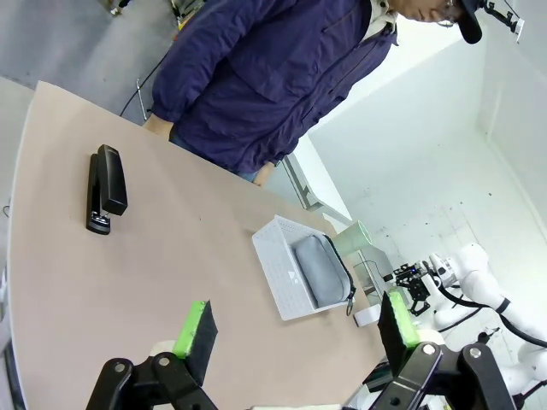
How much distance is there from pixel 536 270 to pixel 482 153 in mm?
1562

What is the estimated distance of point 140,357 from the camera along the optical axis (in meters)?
0.298

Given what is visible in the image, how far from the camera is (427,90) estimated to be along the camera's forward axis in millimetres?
2495

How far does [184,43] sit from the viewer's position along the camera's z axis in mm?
467

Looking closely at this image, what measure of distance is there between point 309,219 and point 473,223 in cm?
297.2

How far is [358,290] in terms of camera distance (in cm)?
114.6

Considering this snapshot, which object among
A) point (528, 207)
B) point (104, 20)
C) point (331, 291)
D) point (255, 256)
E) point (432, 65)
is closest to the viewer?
point (255, 256)

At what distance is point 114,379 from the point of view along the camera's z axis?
78 millimetres

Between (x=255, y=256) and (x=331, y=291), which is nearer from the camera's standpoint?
(x=255, y=256)

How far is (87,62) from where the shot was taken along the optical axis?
149.3cm

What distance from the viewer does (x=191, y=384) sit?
0.264ft

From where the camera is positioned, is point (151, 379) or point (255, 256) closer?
point (151, 379)

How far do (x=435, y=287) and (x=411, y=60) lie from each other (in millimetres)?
2087

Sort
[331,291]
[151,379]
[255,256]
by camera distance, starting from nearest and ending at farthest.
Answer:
1. [151,379]
2. [255,256]
3. [331,291]

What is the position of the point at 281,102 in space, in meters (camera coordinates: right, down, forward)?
(0.004, -0.265, 0.650)

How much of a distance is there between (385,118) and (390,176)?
114.8 cm

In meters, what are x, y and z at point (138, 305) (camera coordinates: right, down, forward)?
(-0.170, 0.101, 0.335)

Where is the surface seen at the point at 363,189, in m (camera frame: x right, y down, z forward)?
(1.086, -0.417, 3.875)

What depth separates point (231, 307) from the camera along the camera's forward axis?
48.3 cm

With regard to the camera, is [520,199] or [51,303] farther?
[520,199]

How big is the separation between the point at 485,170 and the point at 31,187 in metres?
4.024

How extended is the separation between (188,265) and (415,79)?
265.0 centimetres

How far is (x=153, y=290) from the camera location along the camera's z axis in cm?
36.8
